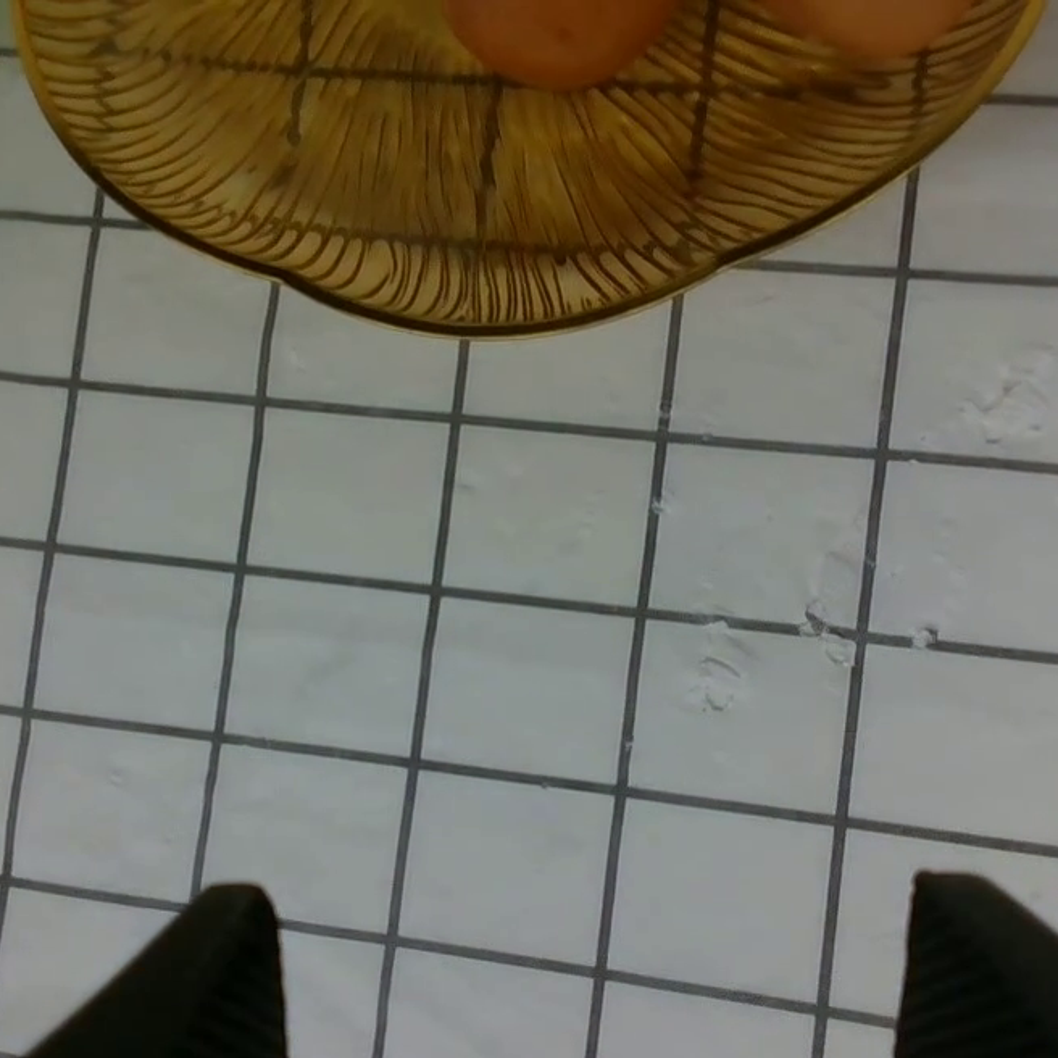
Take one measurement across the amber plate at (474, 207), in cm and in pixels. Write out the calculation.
Real size ≈ 17.4 cm
Edges: (84, 169), (910, 169)
Apparent size = 910 - 84 = 826 px
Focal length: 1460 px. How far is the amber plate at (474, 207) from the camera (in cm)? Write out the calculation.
Distance from the camera = focal length · real size / apparent size = 1460 · 17.4 / 826 = 30.8 cm
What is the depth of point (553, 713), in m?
0.33
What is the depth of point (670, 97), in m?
0.33
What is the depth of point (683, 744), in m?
0.32
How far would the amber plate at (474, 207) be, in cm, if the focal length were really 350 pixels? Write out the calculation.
Distance from the camera = focal length · real size / apparent size = 350 · 17.4 / 826 = 7.4 cm
